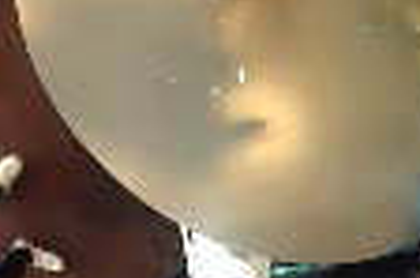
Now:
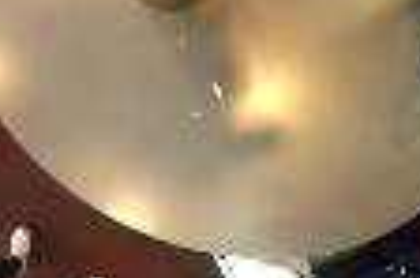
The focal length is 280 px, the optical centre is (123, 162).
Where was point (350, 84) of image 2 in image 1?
[355, 114]
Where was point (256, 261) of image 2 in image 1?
[223, 248]
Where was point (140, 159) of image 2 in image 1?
[147, 120]
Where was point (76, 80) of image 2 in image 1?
[111, 29]
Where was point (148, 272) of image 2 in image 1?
[103, 250]
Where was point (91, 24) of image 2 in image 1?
out of view
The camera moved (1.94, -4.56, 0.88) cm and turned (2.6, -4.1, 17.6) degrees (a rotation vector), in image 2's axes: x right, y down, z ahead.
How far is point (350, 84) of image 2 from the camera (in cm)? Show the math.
In image 1: (355, 114)
Lens distortion: too large to triangulate
Estimated depth ≈ 26.1 cm
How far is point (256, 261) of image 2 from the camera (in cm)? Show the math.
In image 1: (223, 248)
Lens distortion: too large to triangulate
Estimated depth ≈ 34.9 cm
